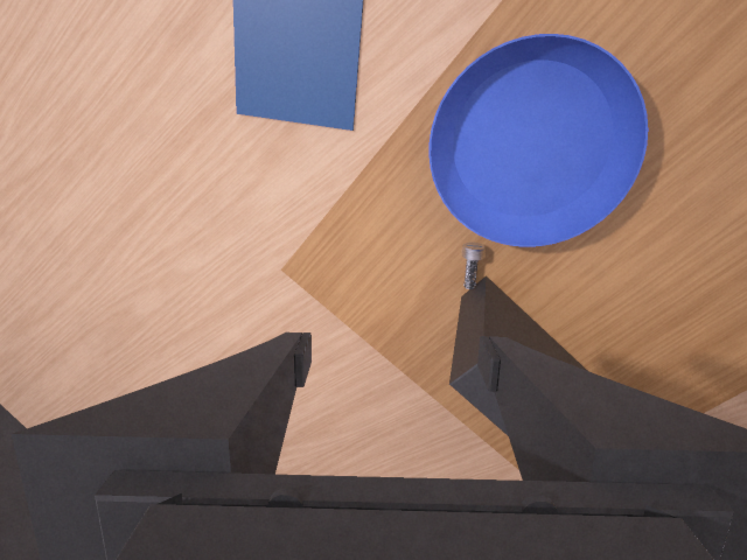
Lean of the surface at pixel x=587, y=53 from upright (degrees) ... 24
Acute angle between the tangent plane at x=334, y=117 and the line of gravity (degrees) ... 90
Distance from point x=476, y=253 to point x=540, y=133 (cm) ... 8.1
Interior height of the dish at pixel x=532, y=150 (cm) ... 2.2
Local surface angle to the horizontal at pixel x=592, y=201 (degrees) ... 57
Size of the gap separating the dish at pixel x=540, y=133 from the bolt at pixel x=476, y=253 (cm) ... 1.5
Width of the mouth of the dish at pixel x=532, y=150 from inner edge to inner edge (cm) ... 11.3
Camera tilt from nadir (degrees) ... 29
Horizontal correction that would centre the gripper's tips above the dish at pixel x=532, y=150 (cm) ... 5.2
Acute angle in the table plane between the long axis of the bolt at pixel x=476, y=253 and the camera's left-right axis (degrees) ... 89
